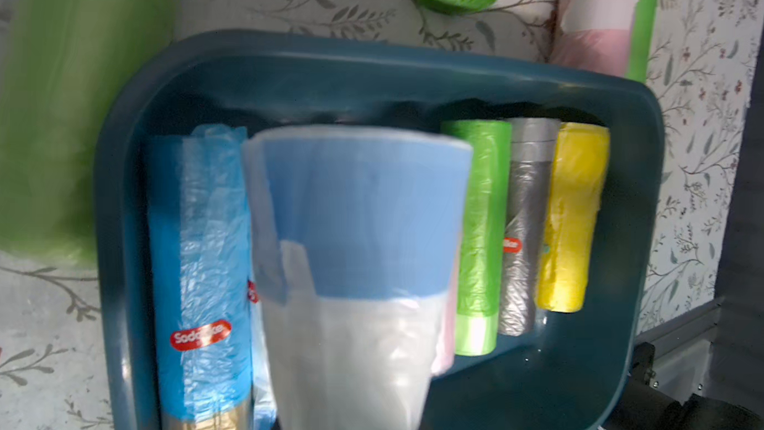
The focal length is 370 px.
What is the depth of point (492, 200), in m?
0.235
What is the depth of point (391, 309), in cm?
6.6
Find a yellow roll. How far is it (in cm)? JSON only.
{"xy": [583, 146], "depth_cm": 26.7}
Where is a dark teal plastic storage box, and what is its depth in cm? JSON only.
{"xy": [517, 402], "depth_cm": 30.3}
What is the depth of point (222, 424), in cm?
17.2
